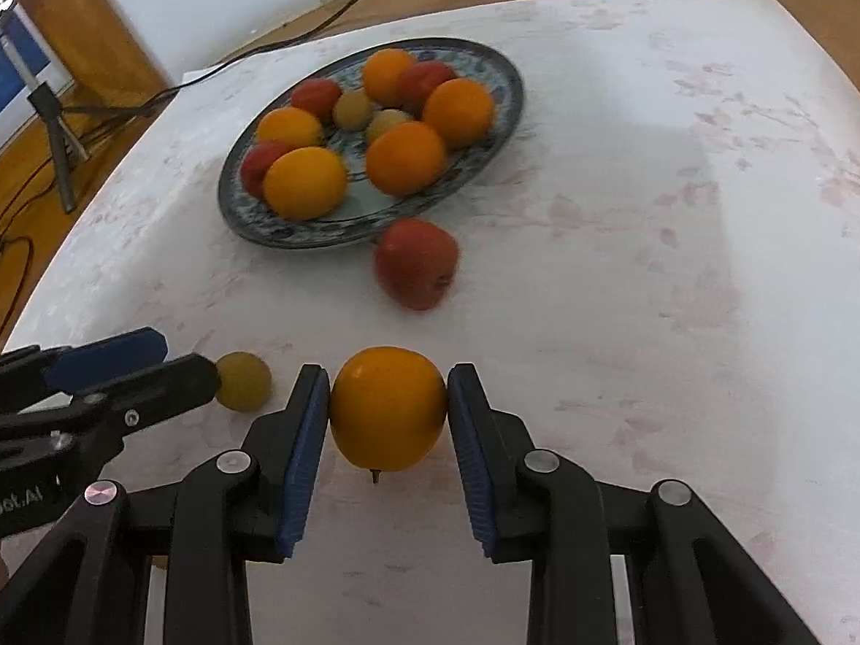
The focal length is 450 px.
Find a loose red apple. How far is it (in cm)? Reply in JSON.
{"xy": [416, 261], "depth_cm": 15.3}
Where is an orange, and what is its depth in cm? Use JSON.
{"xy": [388, 407], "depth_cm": 10.9}
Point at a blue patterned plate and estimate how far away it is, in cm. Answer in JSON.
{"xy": [244, 216], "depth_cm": 22.6}
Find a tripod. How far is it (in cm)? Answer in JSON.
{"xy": [46, 103], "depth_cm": 38.4}
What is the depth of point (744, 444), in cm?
9.7
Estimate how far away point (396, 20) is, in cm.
37.2
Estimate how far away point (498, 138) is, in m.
0.19
